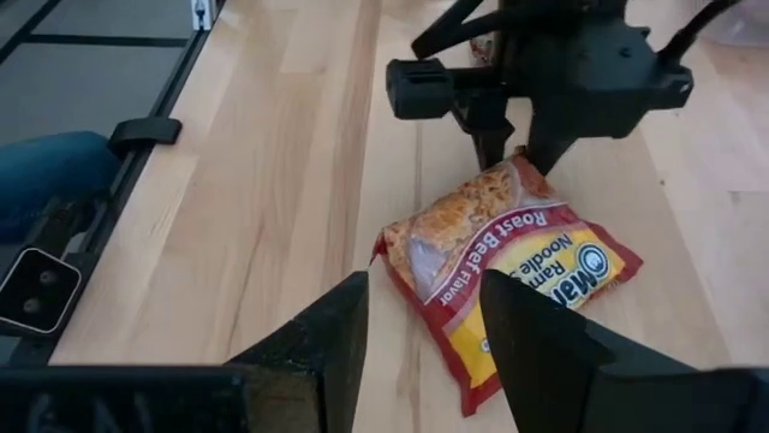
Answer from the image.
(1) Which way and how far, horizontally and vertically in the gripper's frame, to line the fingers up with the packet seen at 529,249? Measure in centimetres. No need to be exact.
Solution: Right: 7 centimetres, then down: 4 centimetres
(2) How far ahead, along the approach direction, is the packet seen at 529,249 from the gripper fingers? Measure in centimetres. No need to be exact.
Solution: Around 11 centimetres
